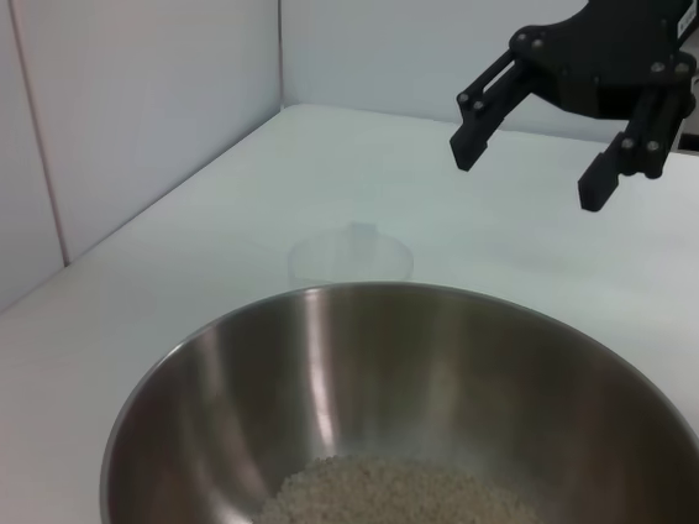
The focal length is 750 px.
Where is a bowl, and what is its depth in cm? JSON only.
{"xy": [327, 372], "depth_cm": 37.8}
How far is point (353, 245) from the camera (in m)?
0.584
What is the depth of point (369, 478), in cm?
37.6
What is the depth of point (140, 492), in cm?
28.7
